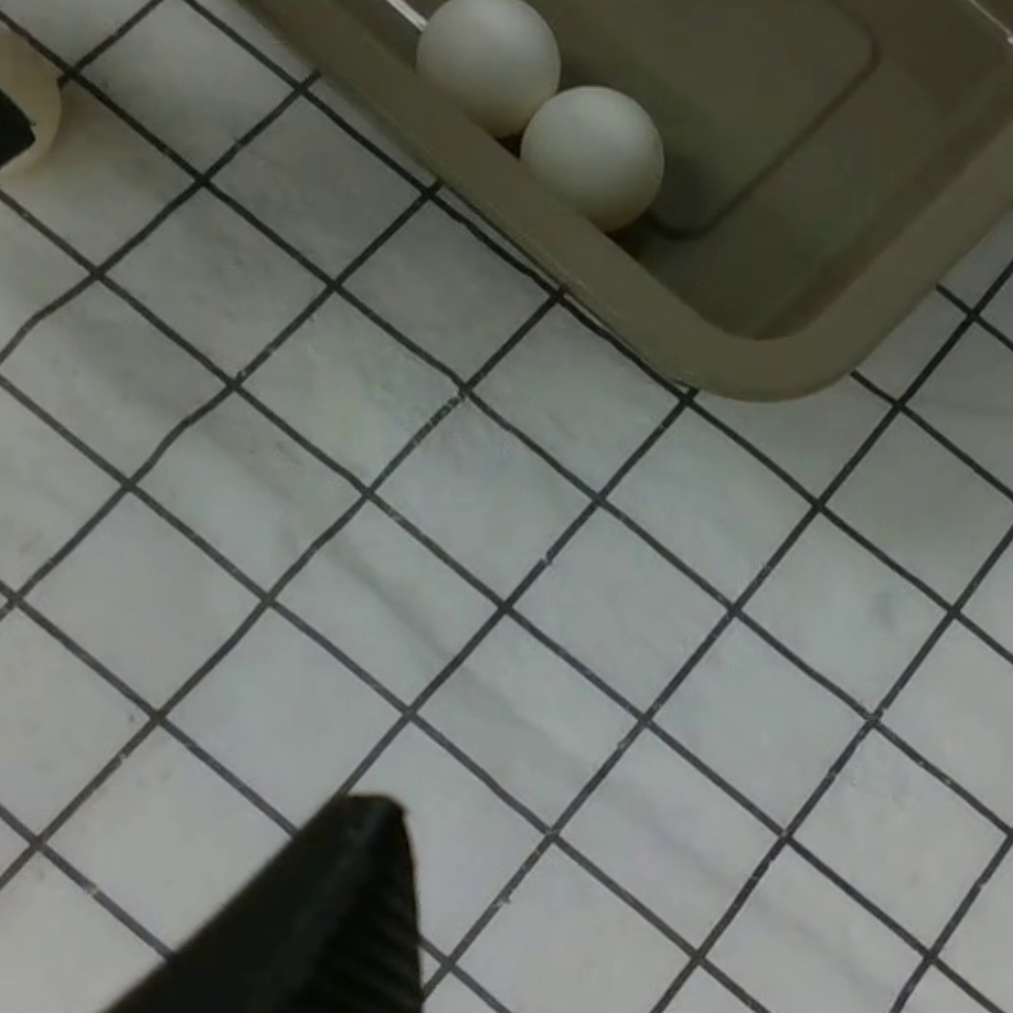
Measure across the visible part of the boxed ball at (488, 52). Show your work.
True span ≈ 3.8 cm
Endpoints: (438, 8), (544, 101)
Span in the image = √((544 - 438)² + (101 - 8)²) = 141 px
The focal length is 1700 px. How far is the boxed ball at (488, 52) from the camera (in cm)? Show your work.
Depth = focal length · true span / span in the image = 1700 · 3.8 / 141 = 45.8 cm
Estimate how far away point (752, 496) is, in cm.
47.6
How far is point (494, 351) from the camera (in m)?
0.48
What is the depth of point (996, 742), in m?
0.47
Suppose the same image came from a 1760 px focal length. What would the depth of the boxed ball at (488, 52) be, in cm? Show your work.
Depth = focal length · true span / span in the image = 1760 · 3.8 / 141 = 47.4 cm
